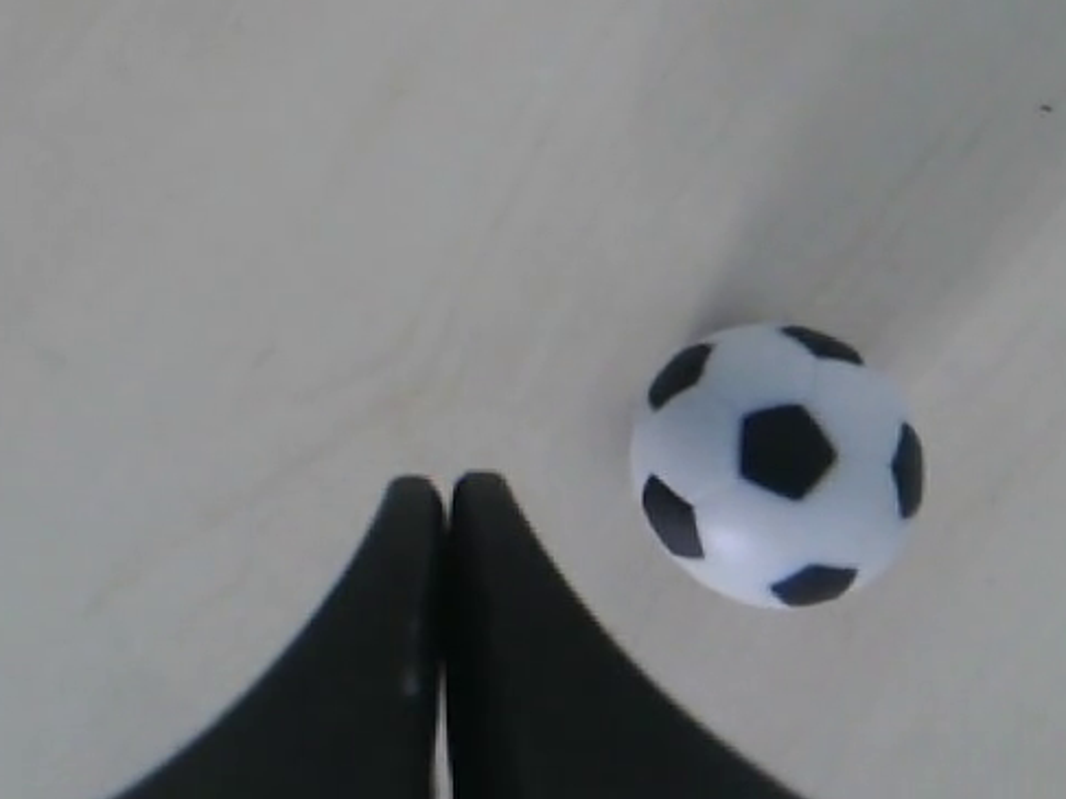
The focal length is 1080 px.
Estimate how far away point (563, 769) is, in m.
0.065
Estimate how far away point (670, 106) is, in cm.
14.9
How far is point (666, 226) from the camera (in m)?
0.151
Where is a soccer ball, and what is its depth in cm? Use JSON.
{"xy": [773, 452], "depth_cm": 12.4}
